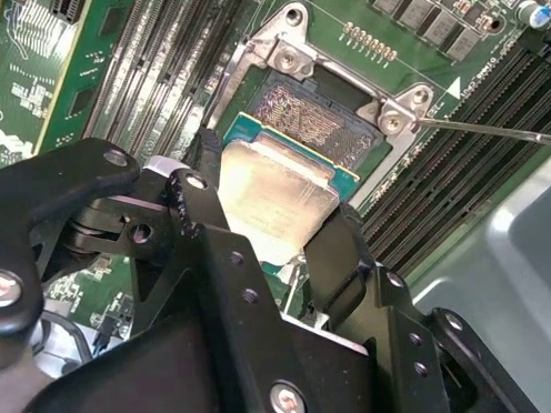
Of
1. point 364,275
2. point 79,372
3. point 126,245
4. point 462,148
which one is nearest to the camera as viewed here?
point 79,372

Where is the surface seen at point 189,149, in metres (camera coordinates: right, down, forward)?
(-0.028, -0.019, 0.144)

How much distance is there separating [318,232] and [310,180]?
22mm

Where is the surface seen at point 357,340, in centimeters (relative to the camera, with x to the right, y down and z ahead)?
(1.9, 3.2, 10.5)

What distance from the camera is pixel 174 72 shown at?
159 mm

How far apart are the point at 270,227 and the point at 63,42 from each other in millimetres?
99

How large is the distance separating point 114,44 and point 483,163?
5.83 inches

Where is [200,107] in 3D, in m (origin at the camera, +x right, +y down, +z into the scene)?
(-0.029, -0.038, 0.167)

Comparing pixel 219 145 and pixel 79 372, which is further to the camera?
pixel 219 145

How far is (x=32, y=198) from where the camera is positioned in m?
0.08

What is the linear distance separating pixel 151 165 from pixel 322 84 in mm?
77

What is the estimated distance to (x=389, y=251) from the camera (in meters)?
0.21

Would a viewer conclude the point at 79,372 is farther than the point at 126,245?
No

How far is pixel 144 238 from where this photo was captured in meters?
0.10

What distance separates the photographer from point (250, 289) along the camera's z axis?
80mm

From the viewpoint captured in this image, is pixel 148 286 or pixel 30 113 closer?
pixel 148 286

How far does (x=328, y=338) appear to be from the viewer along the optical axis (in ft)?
0.30

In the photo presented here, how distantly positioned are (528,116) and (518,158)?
0.02m

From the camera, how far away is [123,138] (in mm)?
172

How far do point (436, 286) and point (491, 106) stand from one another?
86 mm

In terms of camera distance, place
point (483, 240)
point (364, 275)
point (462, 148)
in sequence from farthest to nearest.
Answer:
1. point (483, 240)
2. point (462, 148)
3. point (364, 275)

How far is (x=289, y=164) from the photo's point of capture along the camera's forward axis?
0.14 meters

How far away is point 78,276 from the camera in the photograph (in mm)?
214
